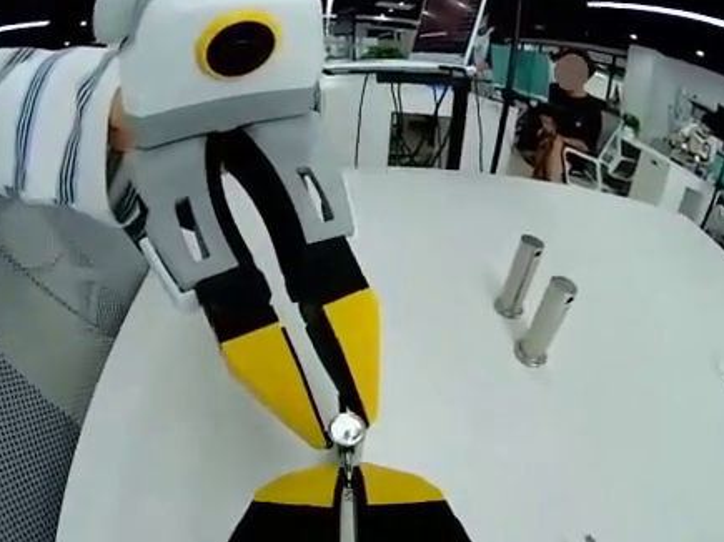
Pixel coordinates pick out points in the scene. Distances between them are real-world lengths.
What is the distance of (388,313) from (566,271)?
21.8 centimetres

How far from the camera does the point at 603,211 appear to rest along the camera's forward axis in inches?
20.54

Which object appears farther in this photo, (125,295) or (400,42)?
(400,42)

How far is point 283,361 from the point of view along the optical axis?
10.9 cm

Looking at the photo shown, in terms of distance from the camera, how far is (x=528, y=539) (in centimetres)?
12.4

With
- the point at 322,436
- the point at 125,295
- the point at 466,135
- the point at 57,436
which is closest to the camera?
the point at 322,436

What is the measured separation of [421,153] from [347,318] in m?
2.33

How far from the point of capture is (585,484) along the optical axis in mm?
147

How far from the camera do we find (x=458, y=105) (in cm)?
74.1

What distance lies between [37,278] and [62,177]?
10.5 cm

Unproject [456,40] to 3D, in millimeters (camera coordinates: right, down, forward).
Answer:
(184, -434, 541)

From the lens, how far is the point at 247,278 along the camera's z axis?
113mm

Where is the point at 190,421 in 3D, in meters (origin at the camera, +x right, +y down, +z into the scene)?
(-0.097, 0.084, 0.170)

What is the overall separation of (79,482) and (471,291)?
31.7cm

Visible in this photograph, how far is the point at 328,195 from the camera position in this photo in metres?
0.14

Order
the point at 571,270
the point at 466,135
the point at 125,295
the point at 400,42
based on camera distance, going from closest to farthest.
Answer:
the point at 125,295
the point at 571,270
the point at 466,135
the point at 400,42

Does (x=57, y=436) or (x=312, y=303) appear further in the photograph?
(x=57, y=436)

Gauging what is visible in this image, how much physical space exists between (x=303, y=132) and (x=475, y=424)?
7.02 inches

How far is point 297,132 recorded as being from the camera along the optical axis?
139mm

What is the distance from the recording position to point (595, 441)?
17.1cm

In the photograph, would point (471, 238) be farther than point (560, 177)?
No

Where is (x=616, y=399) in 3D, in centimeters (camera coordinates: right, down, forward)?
(19.2, 8.7, 19.9)

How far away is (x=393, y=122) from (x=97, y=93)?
193.2cm
